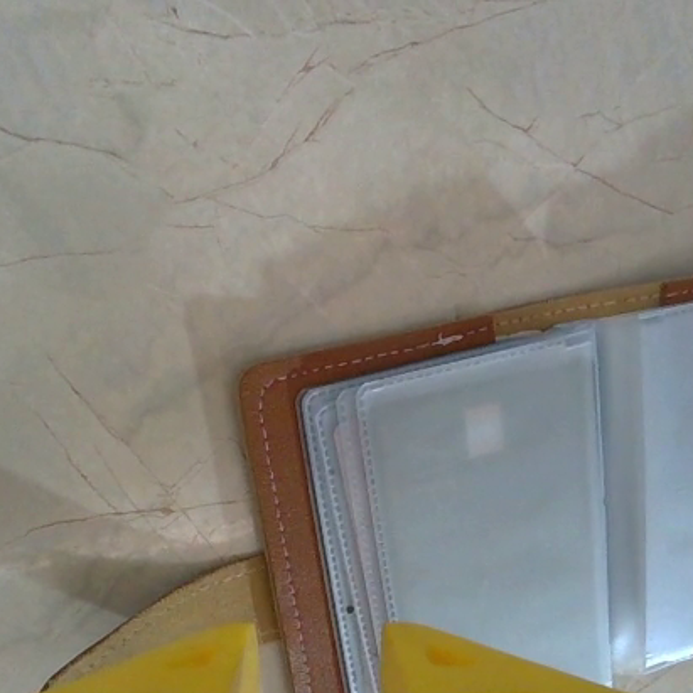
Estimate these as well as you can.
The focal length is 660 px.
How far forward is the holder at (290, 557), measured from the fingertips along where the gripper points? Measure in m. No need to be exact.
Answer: 0.04 m.
